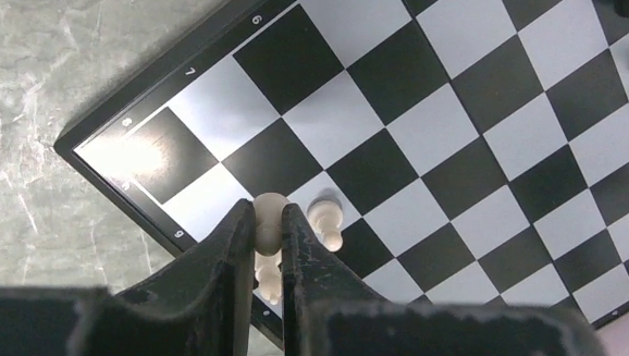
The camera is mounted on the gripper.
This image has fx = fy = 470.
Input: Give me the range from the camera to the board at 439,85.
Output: ~0.195 m.
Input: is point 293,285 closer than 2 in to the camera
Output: No.
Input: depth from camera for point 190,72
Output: ~0.173 m.
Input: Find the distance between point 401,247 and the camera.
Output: ~0.232 m.
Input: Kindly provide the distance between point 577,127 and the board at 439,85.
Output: ~0.074 m.
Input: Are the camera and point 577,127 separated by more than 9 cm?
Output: Yes.
